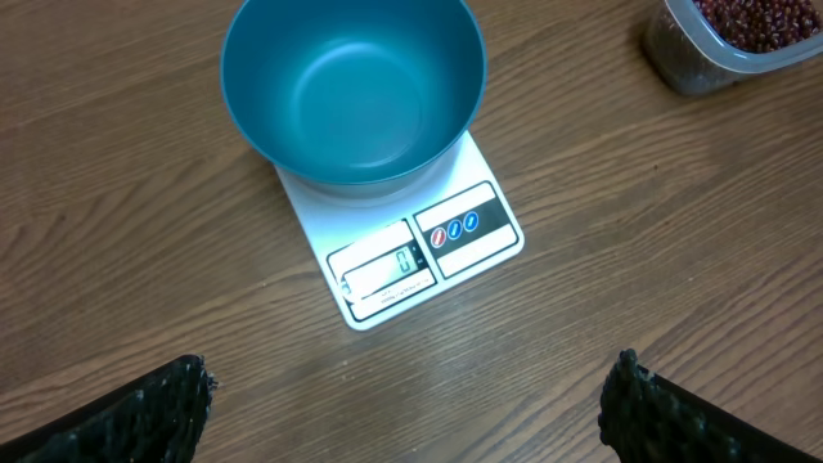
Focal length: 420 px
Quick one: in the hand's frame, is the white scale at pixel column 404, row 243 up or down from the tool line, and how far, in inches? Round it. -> Down by 3 in
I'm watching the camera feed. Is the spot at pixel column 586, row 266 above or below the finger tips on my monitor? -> Above
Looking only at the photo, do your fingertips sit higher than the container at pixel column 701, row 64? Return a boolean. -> False
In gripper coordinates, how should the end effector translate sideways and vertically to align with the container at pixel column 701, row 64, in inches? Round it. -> Right by 9 in, then up by 2 in
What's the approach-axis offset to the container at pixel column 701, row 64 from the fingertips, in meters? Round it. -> 0.29 m
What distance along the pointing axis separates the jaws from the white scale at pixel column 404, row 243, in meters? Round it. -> 0.21 m
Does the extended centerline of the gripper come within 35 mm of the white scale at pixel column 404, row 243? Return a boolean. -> False
